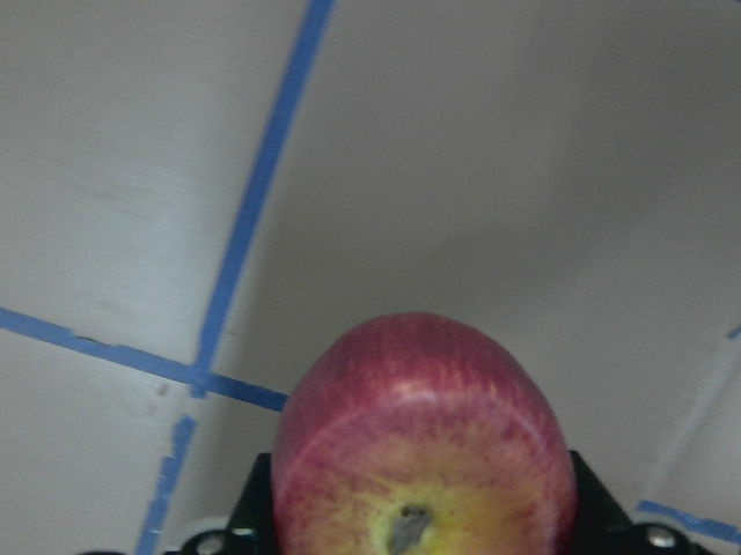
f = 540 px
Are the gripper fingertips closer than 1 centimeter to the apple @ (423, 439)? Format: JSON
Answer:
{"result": false}
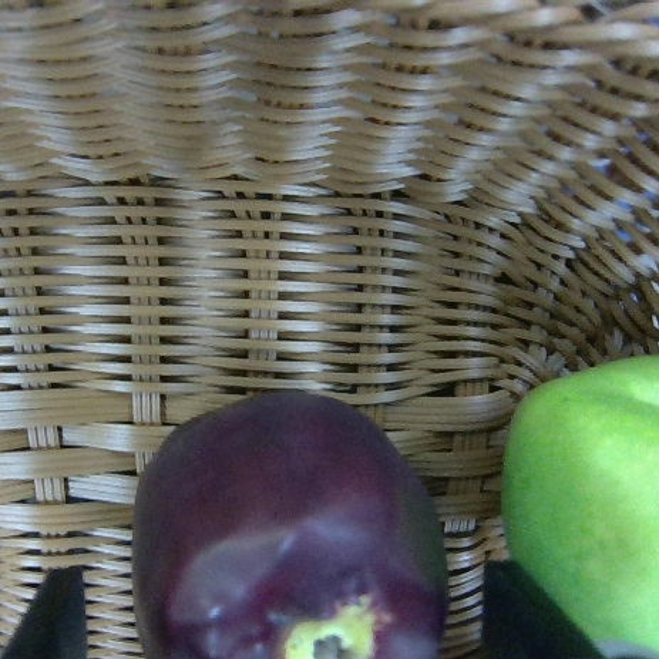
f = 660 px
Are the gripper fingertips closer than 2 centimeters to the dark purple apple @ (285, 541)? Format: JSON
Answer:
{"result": false}
